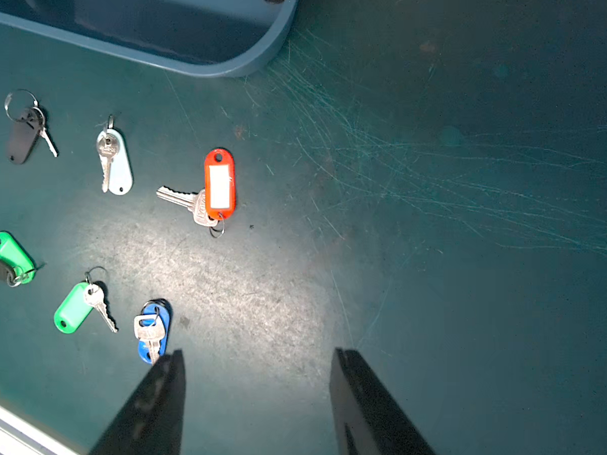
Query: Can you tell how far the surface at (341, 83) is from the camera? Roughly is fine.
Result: About 23 centimeters.
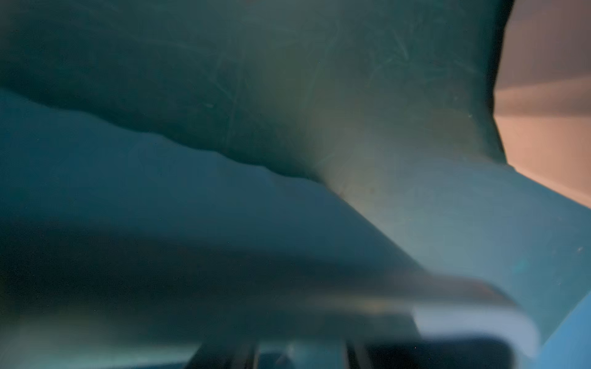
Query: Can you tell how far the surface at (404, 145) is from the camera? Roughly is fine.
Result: About 10 centimeters.
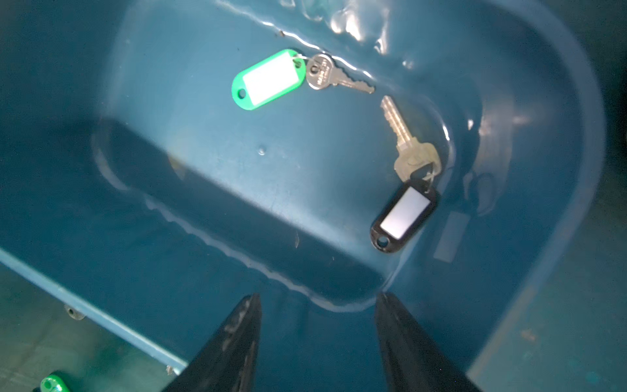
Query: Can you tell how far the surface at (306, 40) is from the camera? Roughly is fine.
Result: About 13 centimeters.
